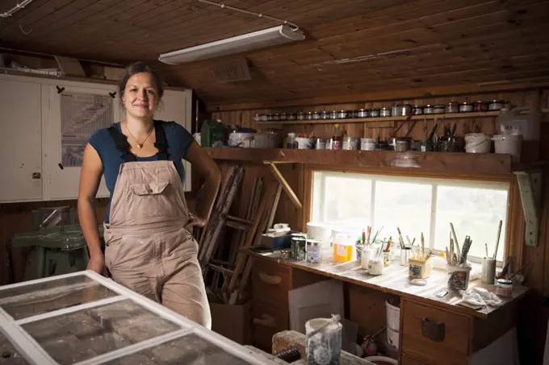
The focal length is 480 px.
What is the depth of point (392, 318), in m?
3.176
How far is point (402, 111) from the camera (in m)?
3.174
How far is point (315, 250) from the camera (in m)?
3.342
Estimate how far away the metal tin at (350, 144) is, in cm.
327.5
